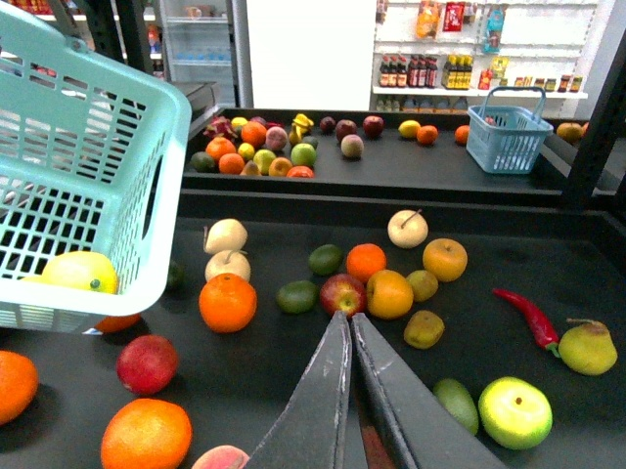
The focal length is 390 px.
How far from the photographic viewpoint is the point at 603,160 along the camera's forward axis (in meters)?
0.861

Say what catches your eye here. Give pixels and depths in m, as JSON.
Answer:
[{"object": "shelf tray", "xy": [487, 179], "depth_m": 1.271}, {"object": "red chilli", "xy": [527, 315], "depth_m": 0.681}, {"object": "pear", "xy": [587, 348], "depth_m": 0.569}, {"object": "lemon", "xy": [79, 272], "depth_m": 0.378}, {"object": "basket", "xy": [98, 148], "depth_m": 0.485}]

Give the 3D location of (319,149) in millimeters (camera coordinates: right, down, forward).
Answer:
(24, -349, 1523)

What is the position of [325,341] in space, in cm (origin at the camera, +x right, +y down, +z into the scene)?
(0.3, 2.3, 8.6)

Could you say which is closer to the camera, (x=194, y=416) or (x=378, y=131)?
(x=194, y=416)

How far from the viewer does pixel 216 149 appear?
1.320 metres

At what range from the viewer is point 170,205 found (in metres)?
0.362

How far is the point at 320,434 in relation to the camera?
6.0cm

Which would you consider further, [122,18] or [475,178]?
[475,178]

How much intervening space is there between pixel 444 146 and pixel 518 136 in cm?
30.8

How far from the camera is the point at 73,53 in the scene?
0.405 metres

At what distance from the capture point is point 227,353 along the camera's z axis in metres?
0.630

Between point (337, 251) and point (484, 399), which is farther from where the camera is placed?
point (337, 251)

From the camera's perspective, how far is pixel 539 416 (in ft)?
1.555

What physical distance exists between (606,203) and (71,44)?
45.29 inches

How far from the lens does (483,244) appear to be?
2.927 feet

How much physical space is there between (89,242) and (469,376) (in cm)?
57.0

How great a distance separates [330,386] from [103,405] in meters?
0.606
